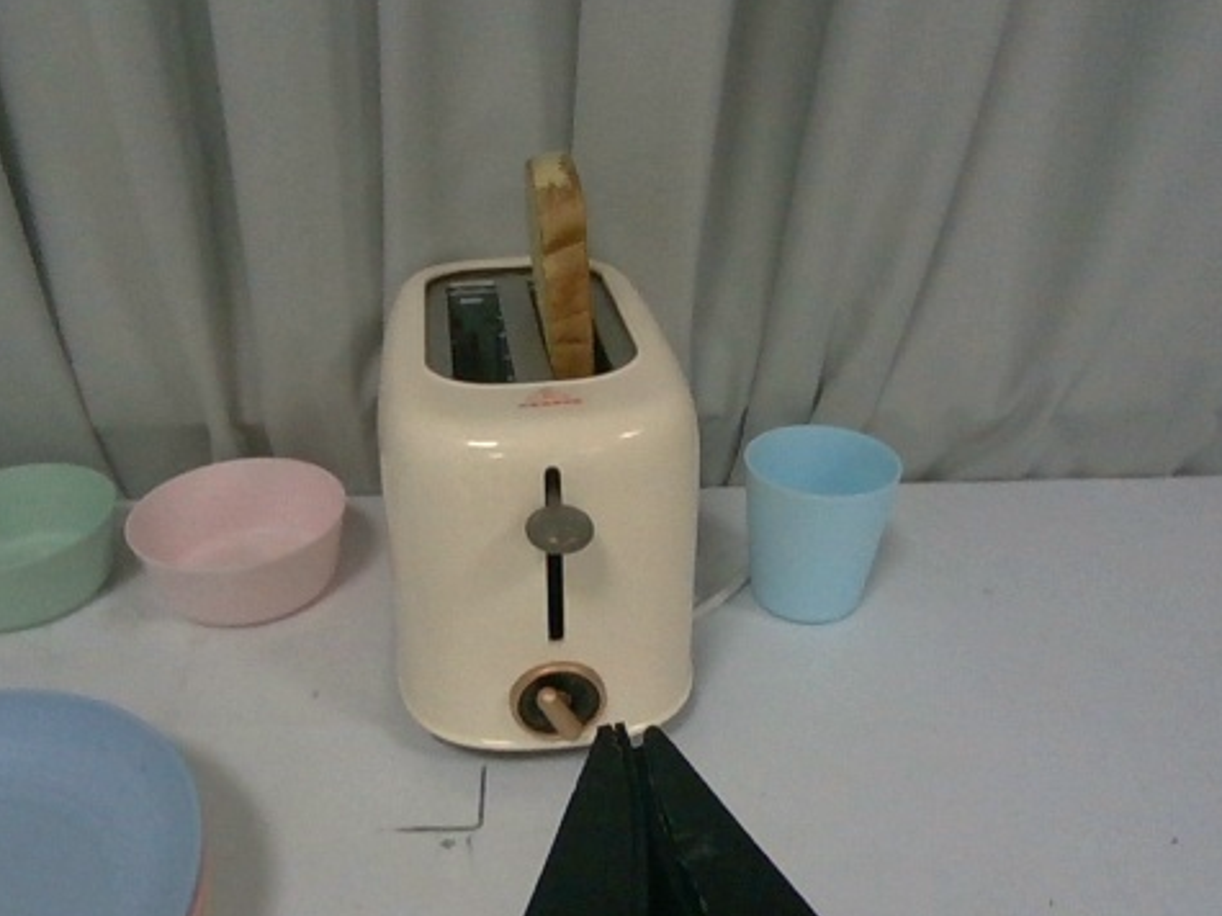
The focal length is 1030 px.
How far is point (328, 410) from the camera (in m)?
0.596
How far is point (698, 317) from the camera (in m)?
0.579
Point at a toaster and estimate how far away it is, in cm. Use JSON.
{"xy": [541, 492], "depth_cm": 37.9}
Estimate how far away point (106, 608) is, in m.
0.566
